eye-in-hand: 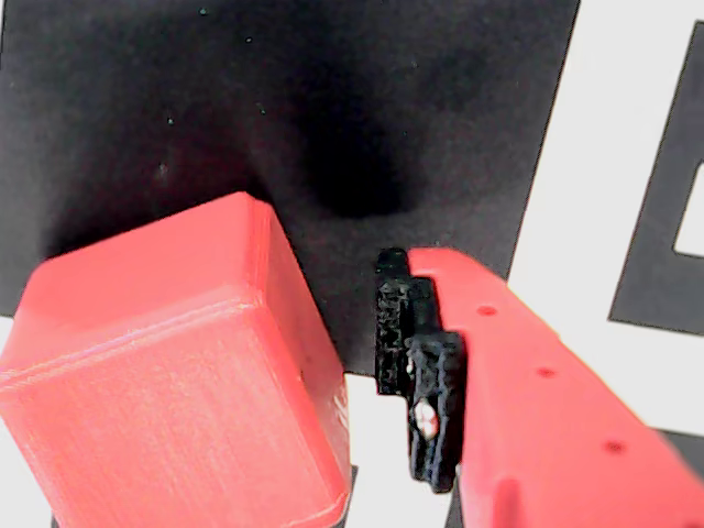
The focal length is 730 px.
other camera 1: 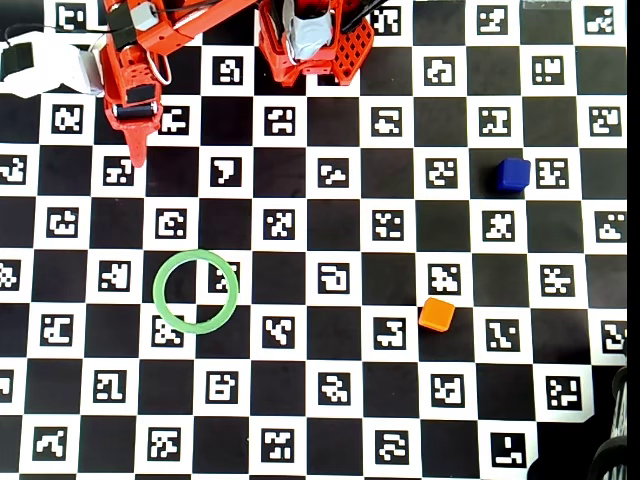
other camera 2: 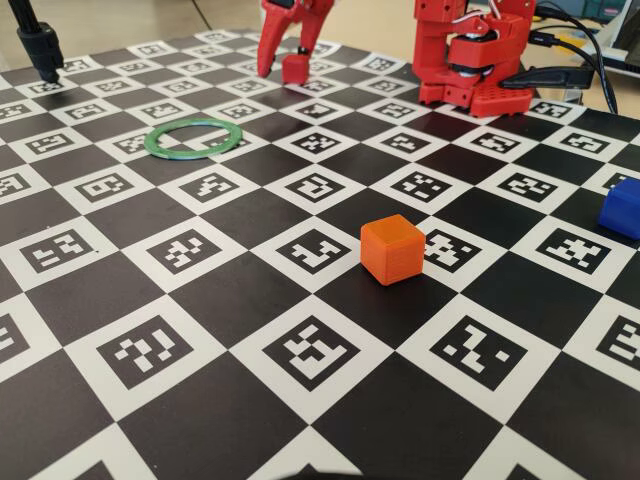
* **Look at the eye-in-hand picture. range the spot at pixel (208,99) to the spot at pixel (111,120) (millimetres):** 13
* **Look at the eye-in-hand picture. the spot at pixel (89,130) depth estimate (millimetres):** 89
